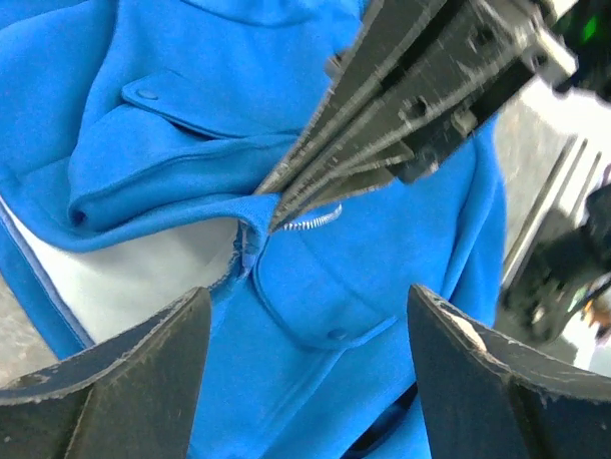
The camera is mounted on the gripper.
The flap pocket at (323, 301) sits 215 millimeters from the gripper's fingertips.
